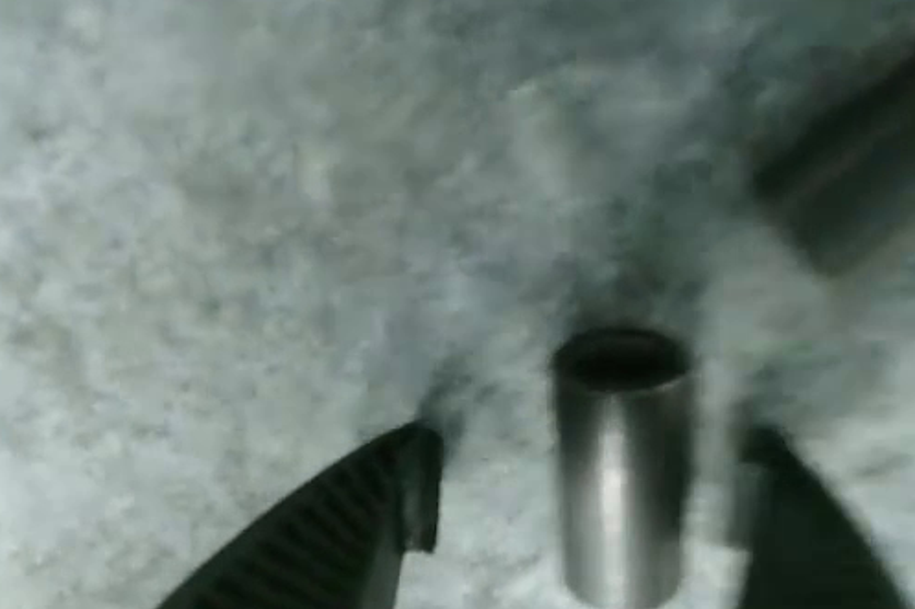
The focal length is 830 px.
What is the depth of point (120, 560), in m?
0.124
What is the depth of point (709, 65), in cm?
9.9
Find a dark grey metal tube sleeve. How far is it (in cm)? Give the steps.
Location: (621, 438)
Edge pixels: (556, 471), (693, 471)
Size in pixels = 693 - 556 = 137 px
Physical size ~ 1.9 cm
Depth = focal length * physical size / size in pixels = 830 * 1.9 / 137 = 11.5 cm
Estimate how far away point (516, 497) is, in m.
0.124
